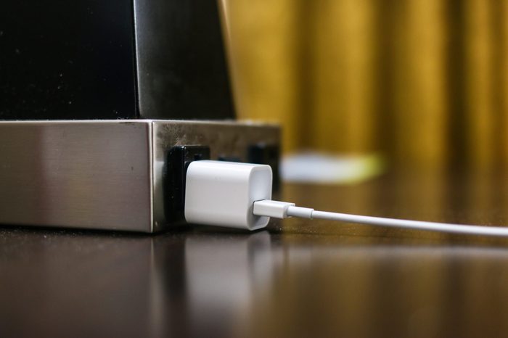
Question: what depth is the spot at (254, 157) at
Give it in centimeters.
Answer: 45.4 centimeters

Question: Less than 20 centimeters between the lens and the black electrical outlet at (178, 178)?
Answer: no

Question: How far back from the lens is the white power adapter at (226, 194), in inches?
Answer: 13.6 inches

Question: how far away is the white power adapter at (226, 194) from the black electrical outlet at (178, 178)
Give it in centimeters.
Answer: 2.2 centimeters

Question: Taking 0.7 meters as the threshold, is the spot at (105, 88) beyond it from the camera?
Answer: no

